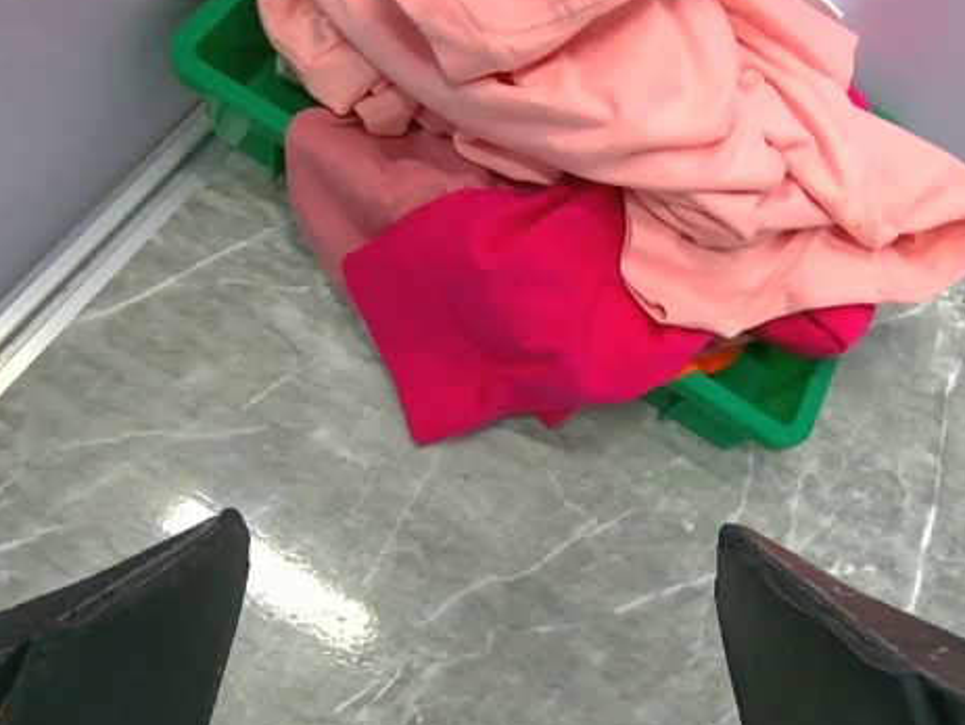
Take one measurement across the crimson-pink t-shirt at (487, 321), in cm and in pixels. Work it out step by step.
Real size ≈ 12.8 cm
Opposite edges: (388, 367), (619, 261)
Apparent size = sqrt((619 - 388)^2 + (367 - 261)^2) = 254 px
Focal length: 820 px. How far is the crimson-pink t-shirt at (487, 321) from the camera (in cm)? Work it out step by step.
Depth = focal length * real size / apparent size = 820 * 12.8 / 254 = 41.3 cm
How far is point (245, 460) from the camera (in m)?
0.40
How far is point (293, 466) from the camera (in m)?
0.41
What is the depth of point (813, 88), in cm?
38.8
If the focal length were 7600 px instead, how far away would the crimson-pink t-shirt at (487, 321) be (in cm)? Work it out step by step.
Depth = focal length * real size / apparent size = 7600 * 12.8 / 254 = 383.0 cm
